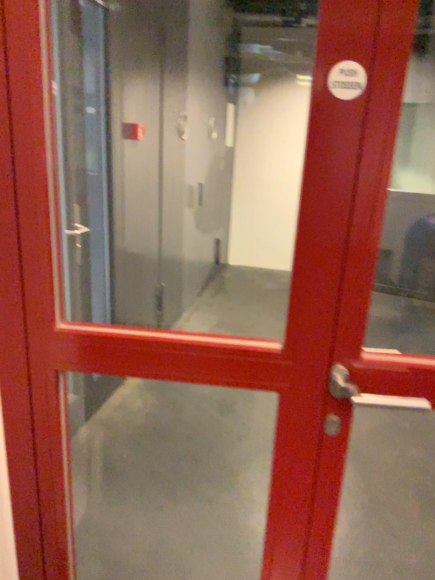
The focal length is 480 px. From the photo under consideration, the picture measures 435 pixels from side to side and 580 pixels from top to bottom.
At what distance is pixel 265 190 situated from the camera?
1977 mm

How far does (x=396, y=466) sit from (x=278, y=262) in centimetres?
122

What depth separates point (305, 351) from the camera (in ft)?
3.12

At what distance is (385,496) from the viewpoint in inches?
84.6

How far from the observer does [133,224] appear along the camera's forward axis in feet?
9.51

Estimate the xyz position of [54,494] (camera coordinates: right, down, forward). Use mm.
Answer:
(-381, 494, 1130)

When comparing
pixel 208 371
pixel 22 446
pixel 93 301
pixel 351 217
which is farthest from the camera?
pixel 93 301

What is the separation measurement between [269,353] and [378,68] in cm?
55

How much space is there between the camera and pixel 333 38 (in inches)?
31.2

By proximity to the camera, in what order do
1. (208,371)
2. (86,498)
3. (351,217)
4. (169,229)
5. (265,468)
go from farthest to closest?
1. (169,229)
2. (265,468)
3. (86,498)
4. (208,371)
5. (351,217)

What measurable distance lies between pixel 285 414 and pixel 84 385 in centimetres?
162

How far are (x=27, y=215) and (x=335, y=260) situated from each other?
60 cm

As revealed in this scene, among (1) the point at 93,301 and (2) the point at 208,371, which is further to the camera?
(1) the point at 93,301

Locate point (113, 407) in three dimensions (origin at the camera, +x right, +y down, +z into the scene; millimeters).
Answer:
(-575, 691, 2674)

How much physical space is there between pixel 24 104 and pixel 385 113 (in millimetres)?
634

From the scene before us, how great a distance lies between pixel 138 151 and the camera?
9.06ft

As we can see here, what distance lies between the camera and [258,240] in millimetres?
2029

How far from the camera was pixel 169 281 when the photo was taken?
3.73 metres

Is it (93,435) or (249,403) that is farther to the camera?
(249,403)

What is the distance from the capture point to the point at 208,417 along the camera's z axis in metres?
2.66

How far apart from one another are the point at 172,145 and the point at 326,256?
2.73 meters

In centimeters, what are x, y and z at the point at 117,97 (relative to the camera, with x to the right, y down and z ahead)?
(-53, -100, 259)

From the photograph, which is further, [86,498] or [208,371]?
[86,498]
